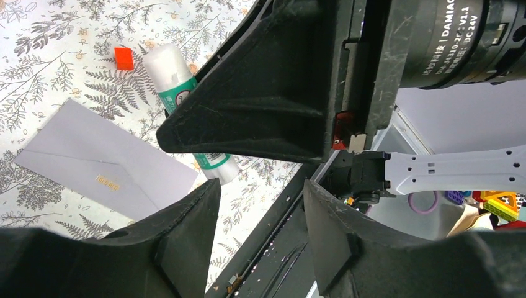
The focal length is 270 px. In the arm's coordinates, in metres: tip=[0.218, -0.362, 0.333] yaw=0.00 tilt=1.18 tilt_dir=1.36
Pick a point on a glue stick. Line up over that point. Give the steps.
Glue stick: pixel (177, 81)
Spot straight below the gripper: (174, 209)
Error right in the image ≈ -0.052 m
Error up in the image ≈ 0.040 m
Image right, in the arm's axes = (cos(yaw), sin(yaw)) = (cos(0.00), sin(0.00)) = (1.000, 0.000)
Image up, in the arm's axes = (-sin(yaw), cos(yaw)) = (0.000, 1.000)
Move = error right × image right + error up × image up = -0.052 × (1.000, 0.000) + 0.040 × (0.000, 1.000) = (-0.052, 0.040) m
New position = tip + move = (0.218, -0.362) + (-0.052, 0.040) = (0.166, -0.322) m
Distance to move = √((-0.052)² + 0.040²) = 0.066 m
Lined up before moving (within 0.02 m)? 0.066 ≥ 0.02, so no
